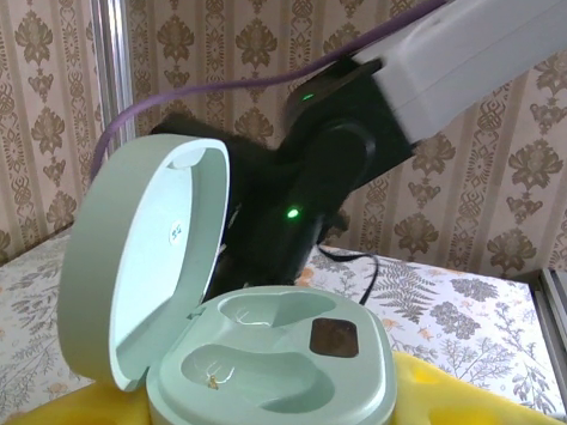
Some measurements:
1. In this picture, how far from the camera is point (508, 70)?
26.1cm.
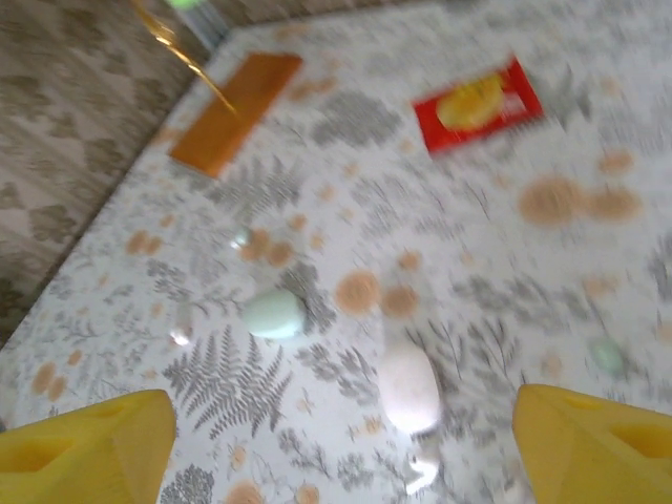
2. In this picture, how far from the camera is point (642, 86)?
33.3cm.
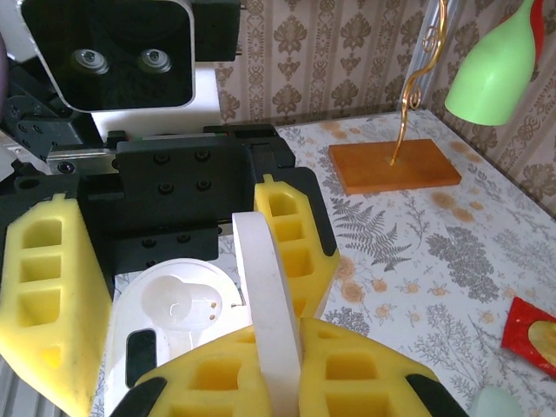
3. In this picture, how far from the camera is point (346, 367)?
7.2cm.
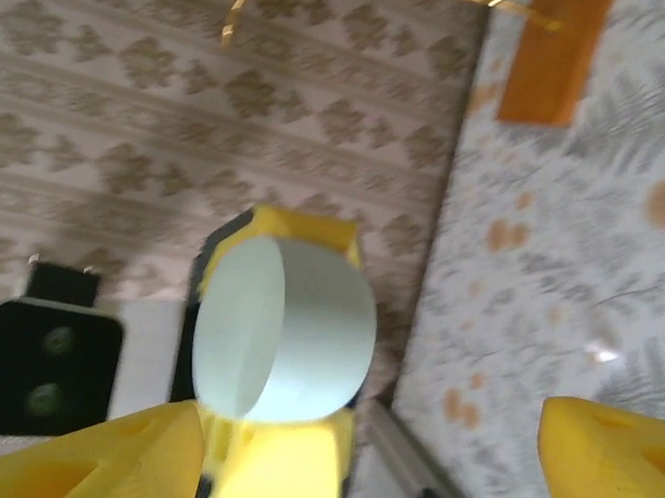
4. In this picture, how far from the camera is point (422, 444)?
62.2cm.
